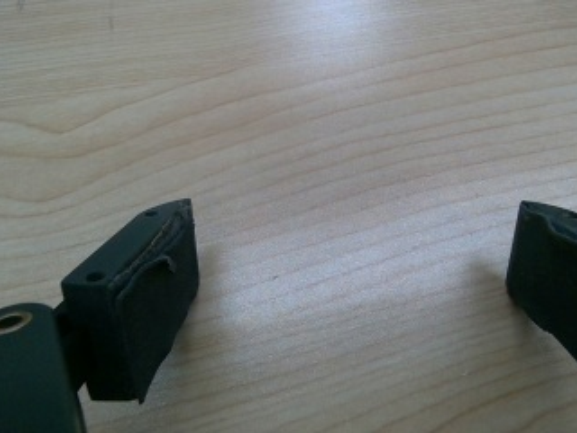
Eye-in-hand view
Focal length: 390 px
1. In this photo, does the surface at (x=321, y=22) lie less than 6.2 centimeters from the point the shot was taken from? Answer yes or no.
No
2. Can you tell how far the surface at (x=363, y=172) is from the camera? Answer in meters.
Roughly 0.114 meters
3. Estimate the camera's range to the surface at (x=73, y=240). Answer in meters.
Roughly 0.110 meters
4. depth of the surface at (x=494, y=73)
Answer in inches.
Roughly 5.0 inches
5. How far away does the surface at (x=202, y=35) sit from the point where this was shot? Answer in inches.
Roughly 5.7 inches
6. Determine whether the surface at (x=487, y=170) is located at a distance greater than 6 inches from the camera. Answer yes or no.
No
